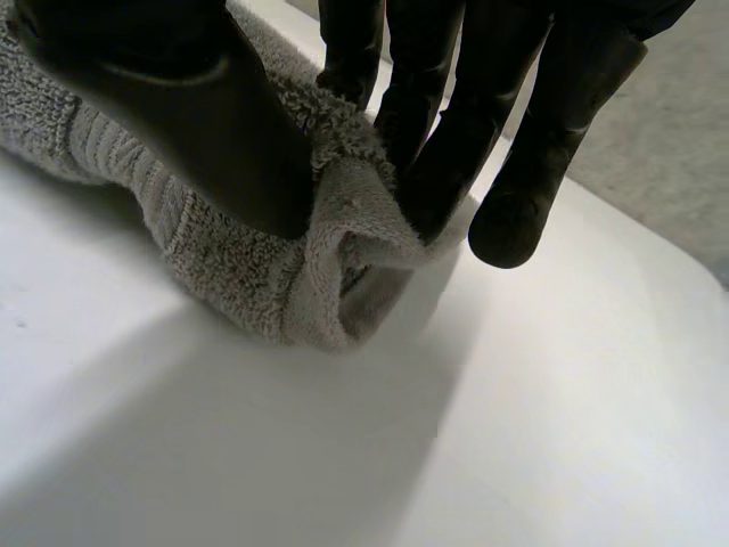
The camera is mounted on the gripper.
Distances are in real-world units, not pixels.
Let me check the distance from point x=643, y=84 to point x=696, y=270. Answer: 0.23 metres
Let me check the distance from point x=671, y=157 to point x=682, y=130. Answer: 0.03 metres
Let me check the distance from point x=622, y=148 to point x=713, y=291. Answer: 0.20 metres
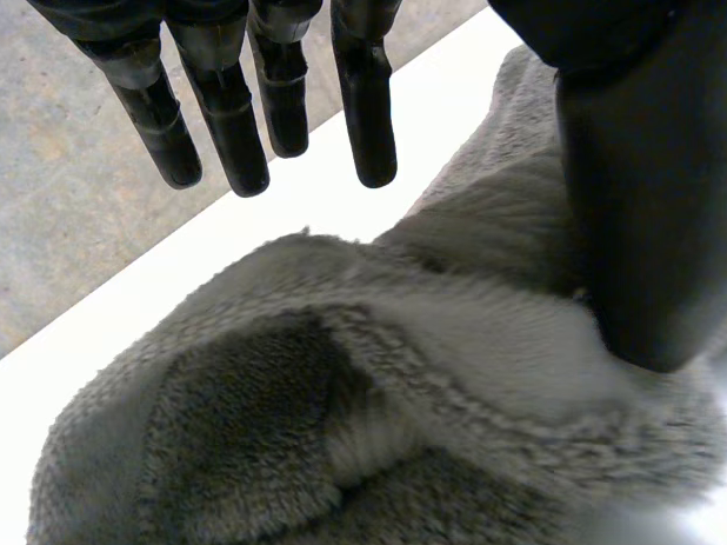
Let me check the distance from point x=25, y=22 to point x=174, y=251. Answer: 0.26 metres
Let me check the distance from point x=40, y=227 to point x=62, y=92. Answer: 0.15 metres
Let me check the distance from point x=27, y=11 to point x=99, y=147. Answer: 0.13 metres
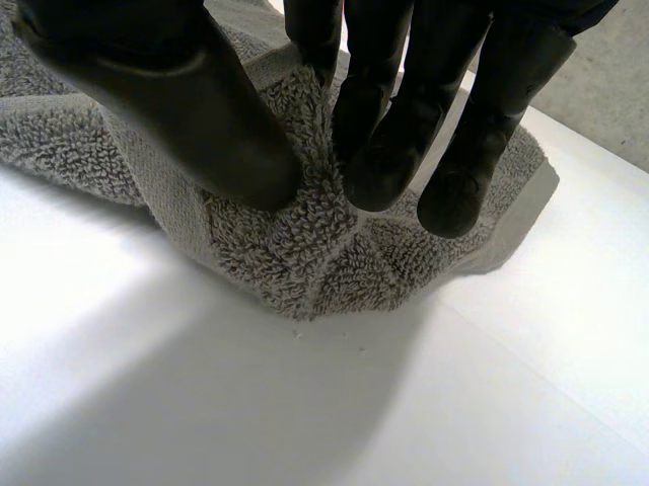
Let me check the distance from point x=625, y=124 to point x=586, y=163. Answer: 0.13 metres
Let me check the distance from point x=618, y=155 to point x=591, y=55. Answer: 0.15 metres
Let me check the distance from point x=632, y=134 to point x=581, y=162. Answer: 0.14 metres
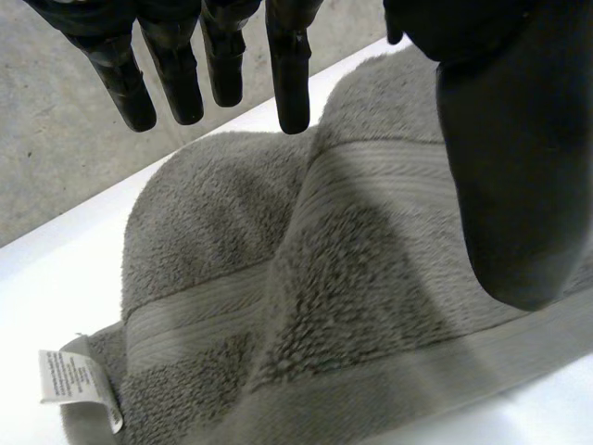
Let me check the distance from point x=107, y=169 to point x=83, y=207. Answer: 0.07 metres
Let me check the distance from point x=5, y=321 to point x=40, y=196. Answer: 0.27 metres
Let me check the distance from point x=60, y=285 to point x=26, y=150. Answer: 0.28 metres
